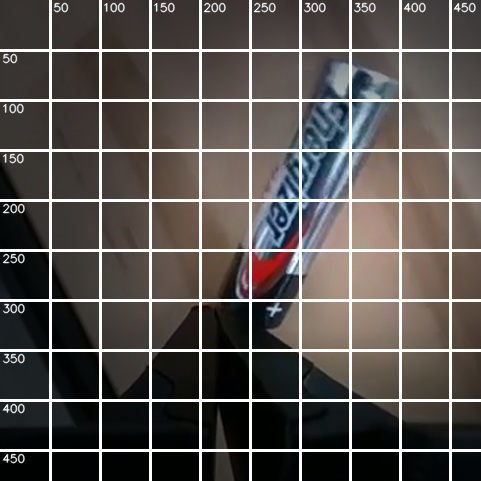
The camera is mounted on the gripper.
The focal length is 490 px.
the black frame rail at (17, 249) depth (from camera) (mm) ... 130
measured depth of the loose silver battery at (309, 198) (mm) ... 86
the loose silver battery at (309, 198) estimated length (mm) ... 47
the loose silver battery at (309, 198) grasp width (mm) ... 13
